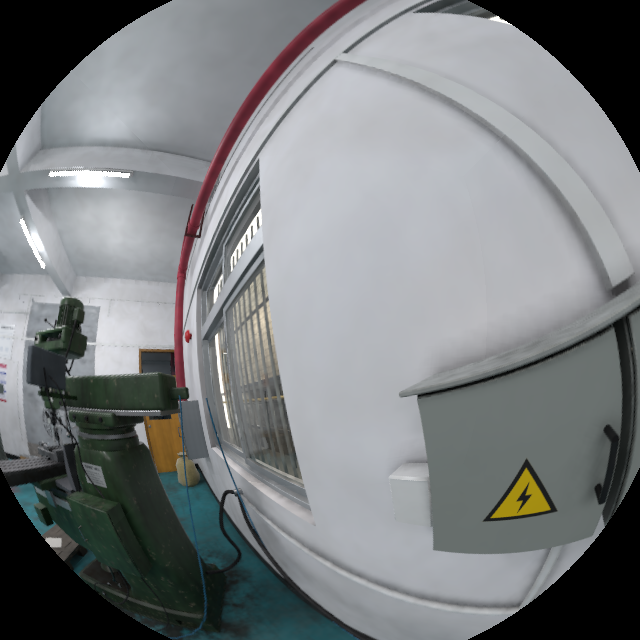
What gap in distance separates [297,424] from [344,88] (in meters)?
1.07

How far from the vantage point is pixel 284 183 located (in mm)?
624

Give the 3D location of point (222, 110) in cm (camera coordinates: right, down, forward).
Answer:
(-109.5, -235.2, 136.0)

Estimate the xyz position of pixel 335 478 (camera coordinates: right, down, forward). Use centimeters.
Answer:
(3.5, 35.7, 38.5)

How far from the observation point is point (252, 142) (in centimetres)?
109.9

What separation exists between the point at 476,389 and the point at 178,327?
9.742 feet

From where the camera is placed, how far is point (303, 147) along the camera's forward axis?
0.55m

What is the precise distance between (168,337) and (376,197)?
195.24 inches

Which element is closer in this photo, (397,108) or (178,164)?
(397,108)

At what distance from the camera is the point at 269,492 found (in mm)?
690

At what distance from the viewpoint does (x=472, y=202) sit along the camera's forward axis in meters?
0.21

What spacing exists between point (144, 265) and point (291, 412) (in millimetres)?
4843

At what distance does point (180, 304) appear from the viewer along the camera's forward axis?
8.075 feet

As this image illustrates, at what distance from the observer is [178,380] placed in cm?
213.6

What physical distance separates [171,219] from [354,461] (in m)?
3.92

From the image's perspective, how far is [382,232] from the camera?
0.34 m

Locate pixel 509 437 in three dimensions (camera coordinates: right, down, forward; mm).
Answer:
(156, 96, 105)

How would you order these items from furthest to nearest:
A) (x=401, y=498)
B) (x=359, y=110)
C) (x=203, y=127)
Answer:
(x=203, y=127), (x=359, y=110), (x=401, y=498)

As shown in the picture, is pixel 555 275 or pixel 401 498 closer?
pixel 555 275

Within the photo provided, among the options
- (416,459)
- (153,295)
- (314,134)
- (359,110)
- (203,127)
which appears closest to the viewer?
(416,459)

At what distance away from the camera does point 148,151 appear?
54.84 inches

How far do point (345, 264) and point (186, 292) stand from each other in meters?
3.68

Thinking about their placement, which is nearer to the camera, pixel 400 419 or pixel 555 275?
pixel 555 275
